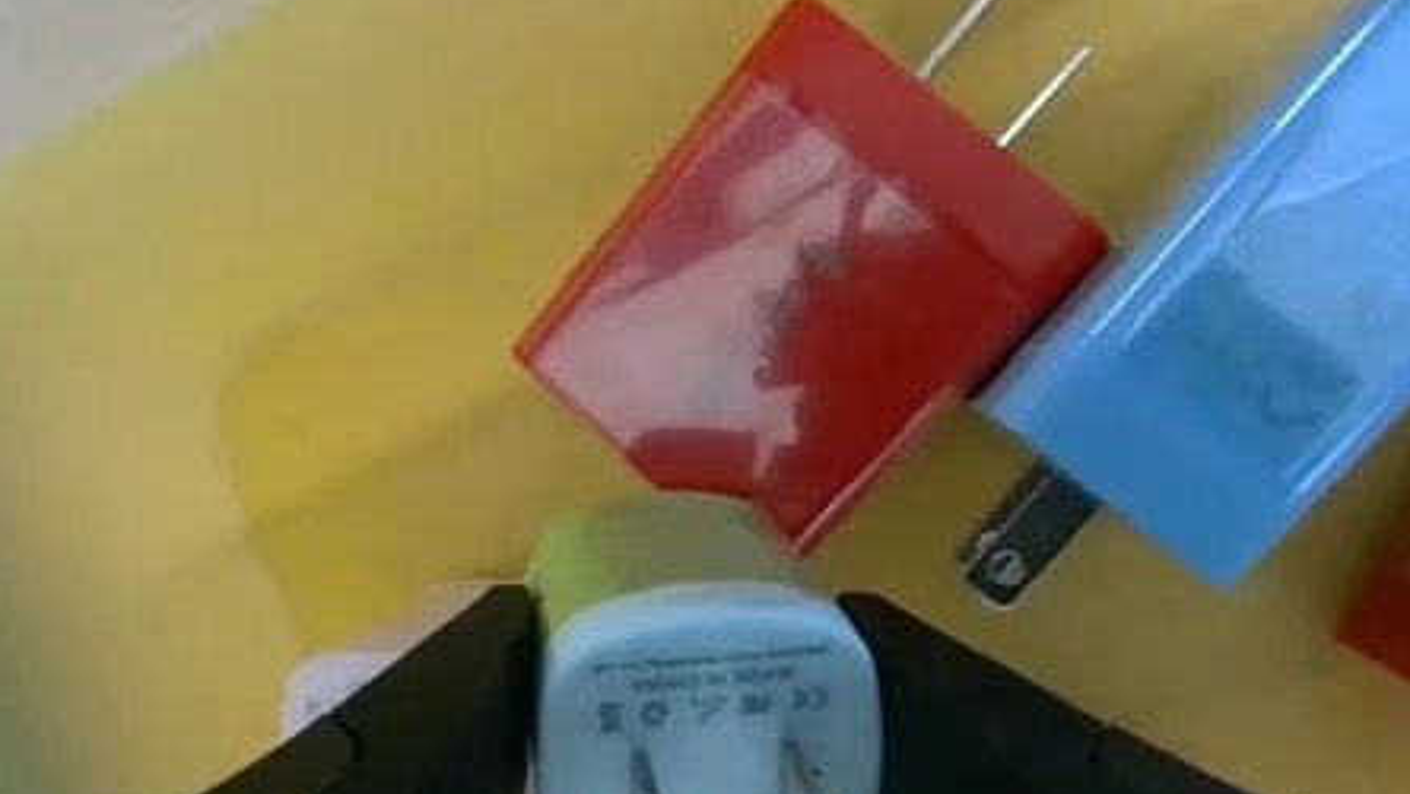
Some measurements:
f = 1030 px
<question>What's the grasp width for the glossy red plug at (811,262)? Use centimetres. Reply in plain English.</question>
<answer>The real width of the glossy red plug at (811,262) is roughly 5.4 centimetres.</answer>
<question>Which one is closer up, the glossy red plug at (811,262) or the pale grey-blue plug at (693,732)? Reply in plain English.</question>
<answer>Of the glossy red plug at (811,262) and the pale grey-blue plug at (693,732), the lower depth value goes to the pale grey-blue plug.</answer>
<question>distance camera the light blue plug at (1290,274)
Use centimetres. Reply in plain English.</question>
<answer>The camera sees the light blue plug at (1290,274) at a depth of 9.0 centimetres.</answer>
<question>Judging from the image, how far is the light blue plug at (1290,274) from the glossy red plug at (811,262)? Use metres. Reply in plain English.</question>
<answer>In the real scene, the light blue plug at (1290,274) and the glossy red plug at (811,262) are separated by 0.046 metres, point to point.</answer>
